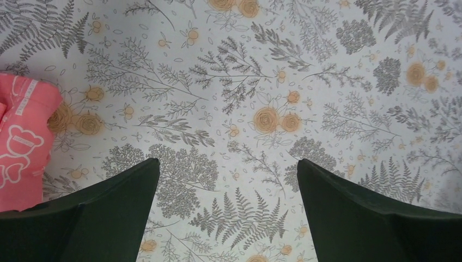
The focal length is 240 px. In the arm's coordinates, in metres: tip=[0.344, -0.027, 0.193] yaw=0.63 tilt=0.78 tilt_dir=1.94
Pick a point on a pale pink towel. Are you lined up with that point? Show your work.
Pale pink towel: at (31, 98)
Going straight down, the gripper lands at: (197, 131)
Error right in the picture ≈ -0.169 m
Error up in the picture ≈ 0.044 m
Picture right, in the arm's axes = (cos(yaw), sin(yaw)) = (cos(0.63), sin(0.63)) = (0.808, 0.589)
Picture up, in the arm's axes = (-sin(yaw), cos(yaw)) = (-0.589, 0.808)
Move = error right × picture right + error up × picture up = -0.169 × (0.808, 0.589) + 0.044 × (-0.589, 0.808) = (-0.162, -0.064) m
Target = tip + move = (0.344, -0.027) + (-0.162, -0.064) = (0.182, -0.091) m
Distance to move = √((-0.162)² + (-0.064)²) = 0.174 m
Lined up (within 0.02 m)? 0.174 ≥ 0.02, so no
